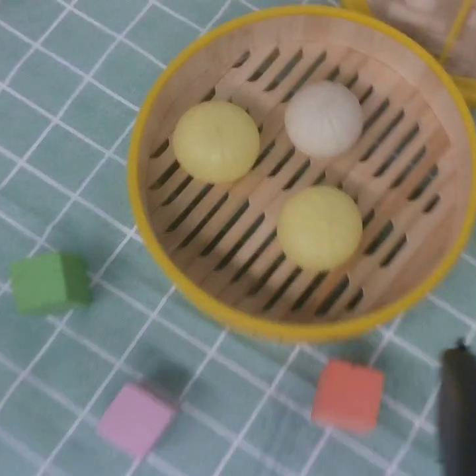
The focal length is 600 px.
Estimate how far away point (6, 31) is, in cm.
47.5
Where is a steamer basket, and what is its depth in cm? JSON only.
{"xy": [407, 172], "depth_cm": 43.5}
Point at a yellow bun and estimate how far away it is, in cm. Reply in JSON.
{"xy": [216, 133], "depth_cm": 38.8}
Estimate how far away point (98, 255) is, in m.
0.422
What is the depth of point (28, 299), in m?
0.380
